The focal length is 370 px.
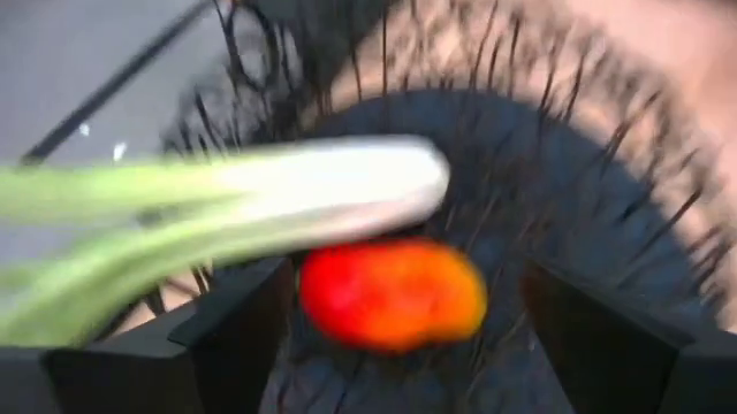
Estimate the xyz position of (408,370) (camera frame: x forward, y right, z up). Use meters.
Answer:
(0.255, 0.025, -0.110)

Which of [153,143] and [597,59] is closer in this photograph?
[153,143]

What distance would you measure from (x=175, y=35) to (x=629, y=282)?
1.559 ft

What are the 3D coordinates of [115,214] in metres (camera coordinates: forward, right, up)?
(0.153, -0.106, -0.002)

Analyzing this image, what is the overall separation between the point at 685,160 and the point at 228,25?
17.90 inches

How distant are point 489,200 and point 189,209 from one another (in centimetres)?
22.4

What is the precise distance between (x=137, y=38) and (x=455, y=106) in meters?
0.33

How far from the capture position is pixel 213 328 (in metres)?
0.07

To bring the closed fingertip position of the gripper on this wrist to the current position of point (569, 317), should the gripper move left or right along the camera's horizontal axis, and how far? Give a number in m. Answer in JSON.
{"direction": "right", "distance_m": 0.034}

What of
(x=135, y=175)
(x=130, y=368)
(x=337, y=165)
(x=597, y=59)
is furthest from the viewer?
(x=597, y=59)

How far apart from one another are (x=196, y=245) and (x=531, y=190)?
252 mm

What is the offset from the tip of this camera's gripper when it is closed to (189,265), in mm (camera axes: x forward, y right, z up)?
(59, -93, -6)

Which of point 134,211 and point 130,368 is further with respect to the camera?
point 134,211

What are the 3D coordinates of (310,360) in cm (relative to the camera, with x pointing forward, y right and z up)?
(25.2, -4.2, -10.2)

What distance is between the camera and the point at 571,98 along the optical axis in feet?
1.14

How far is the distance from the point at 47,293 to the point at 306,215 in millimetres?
108

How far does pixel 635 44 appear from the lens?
375mm

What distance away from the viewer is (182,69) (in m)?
0.36

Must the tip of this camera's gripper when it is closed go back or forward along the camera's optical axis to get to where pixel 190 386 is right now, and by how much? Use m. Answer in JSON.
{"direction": "back", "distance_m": 0.050}

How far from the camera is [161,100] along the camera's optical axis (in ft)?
1.16

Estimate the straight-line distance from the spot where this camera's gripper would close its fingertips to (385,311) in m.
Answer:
0.12

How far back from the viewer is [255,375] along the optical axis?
0.08m

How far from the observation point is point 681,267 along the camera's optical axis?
29.1cm

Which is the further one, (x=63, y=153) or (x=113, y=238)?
(x=63, y=153)

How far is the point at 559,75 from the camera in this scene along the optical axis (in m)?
0.36

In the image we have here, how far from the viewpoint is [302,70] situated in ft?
1.12

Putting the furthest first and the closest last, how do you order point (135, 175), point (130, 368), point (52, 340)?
point (135, 175) > point (52, 340) > point (130, 368)
